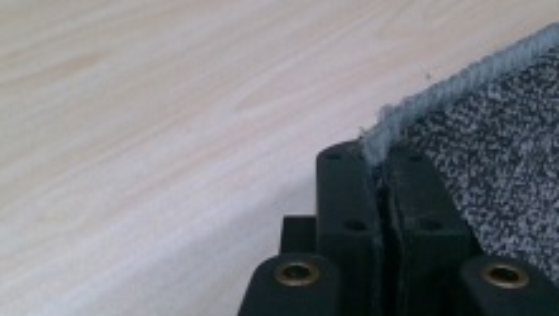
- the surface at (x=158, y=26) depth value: 25.3 cm.
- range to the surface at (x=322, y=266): 7.5 cm.
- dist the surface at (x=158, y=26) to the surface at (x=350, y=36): 8.7 cm.
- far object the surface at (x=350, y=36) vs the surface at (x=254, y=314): The surface at (x=350, y=36).
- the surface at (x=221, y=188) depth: 21.2 cm.
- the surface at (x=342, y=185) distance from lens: 9.4 cm.
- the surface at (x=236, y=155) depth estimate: 21.9 cm.
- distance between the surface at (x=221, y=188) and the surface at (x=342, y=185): 12.2 cm.
